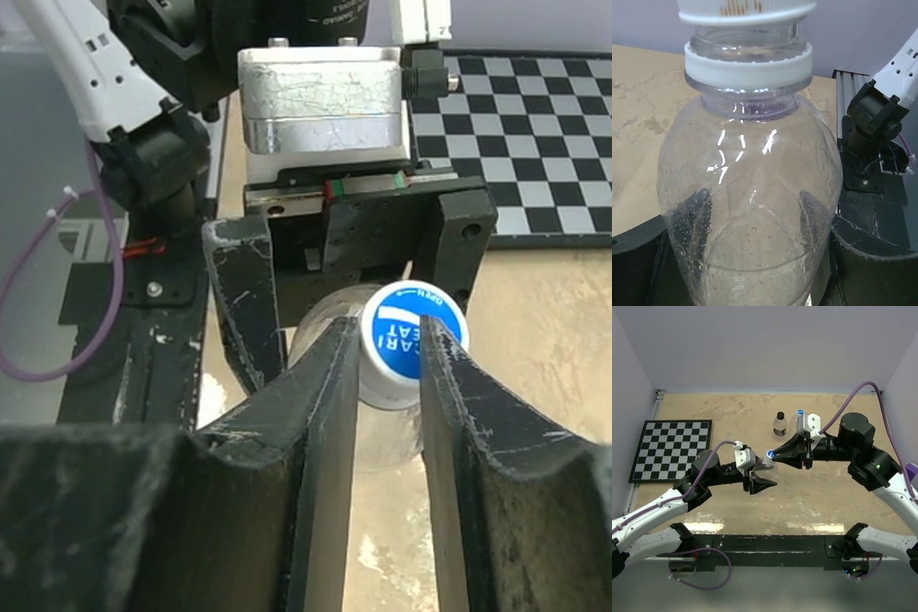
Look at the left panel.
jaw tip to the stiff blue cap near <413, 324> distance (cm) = 0.7
